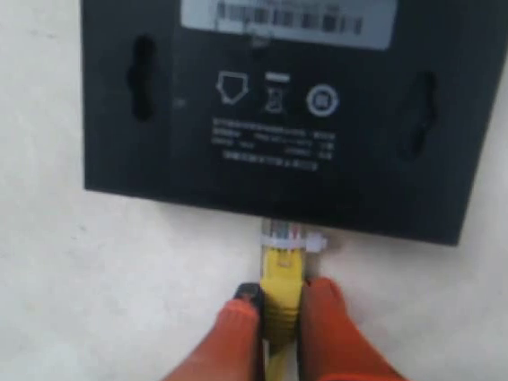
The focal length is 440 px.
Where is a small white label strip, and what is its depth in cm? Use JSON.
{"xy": [339, 22], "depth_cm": 8.8}
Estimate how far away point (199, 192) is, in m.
0.101
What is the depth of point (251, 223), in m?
0.129
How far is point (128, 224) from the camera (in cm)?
13.5
